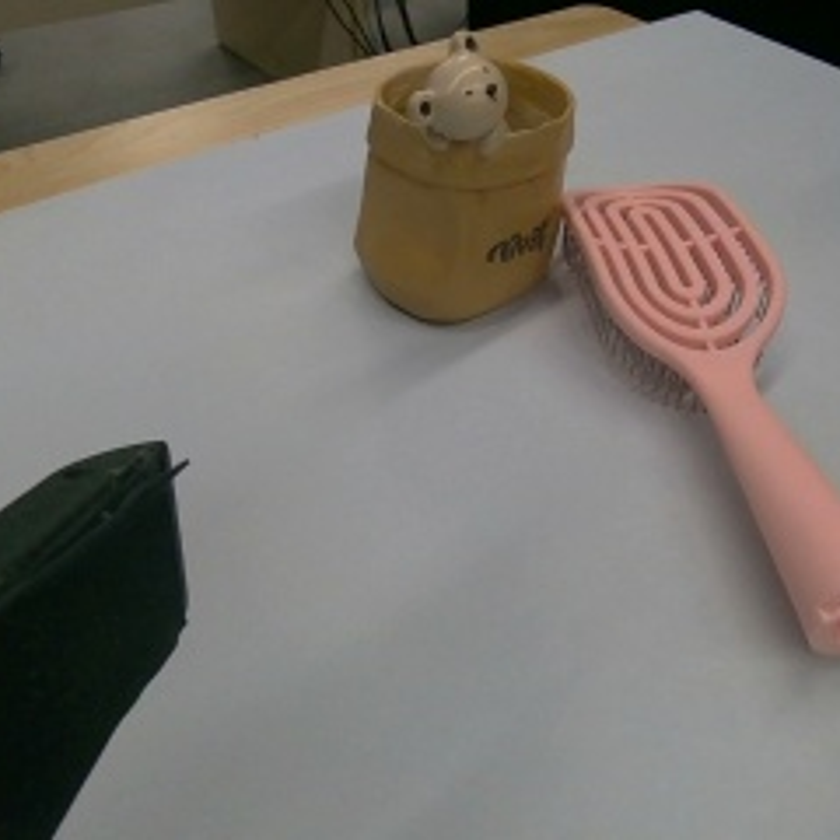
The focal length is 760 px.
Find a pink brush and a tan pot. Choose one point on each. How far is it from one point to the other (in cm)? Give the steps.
Pink brush: pixel (666, 250), depth: about 30.6 cm
Tan pot: pixel (460, 204), depth: about 26.9 cm
Offset in the image plane: about 8.3 cm
Depth offset = 30.6 - 26.9 = 3.7 cm
Straight-line distance = sqrt(offset in the image plane^2 + depth offset^2) = sqrt(8.3^2 + 3.7^2) = 9.1 cm
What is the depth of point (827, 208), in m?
0.40
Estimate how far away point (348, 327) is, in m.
0.30
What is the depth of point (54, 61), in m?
1.84
